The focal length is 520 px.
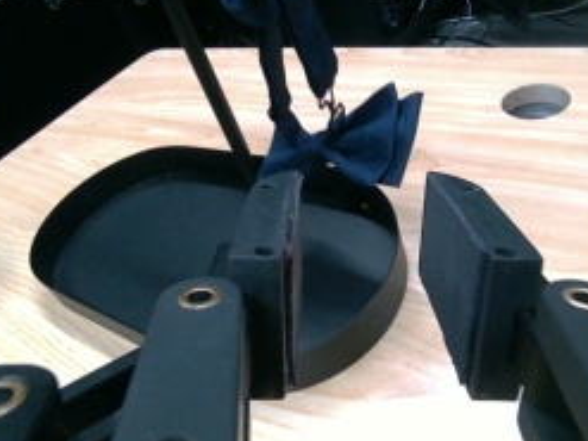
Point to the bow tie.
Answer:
(348,137)

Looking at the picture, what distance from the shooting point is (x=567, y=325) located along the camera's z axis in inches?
2.43

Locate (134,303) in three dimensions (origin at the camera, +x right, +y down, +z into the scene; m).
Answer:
(-0.107, 0.056, 0.358)

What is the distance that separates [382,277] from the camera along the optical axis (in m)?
0.304

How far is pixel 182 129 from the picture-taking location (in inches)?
21.04

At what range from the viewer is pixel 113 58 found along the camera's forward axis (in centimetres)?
118.8

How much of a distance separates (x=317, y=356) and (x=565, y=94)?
28.8cm

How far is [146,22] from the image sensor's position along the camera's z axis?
1.255 metres

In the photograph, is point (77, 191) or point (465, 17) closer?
point (77, 191)

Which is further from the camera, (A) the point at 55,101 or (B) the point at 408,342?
(A) the point at 55,101

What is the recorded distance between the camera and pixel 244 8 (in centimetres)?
22.8

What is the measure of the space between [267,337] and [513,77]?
0.412m

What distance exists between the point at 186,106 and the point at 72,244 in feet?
0.690

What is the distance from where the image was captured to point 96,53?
114.5 centimetres

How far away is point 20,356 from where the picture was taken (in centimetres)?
35.8

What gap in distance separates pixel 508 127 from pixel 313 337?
0.215 m

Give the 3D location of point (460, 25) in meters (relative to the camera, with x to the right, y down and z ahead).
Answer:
(0.620, -0.725, 1.858)

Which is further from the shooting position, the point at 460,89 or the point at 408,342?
the point at 460,89
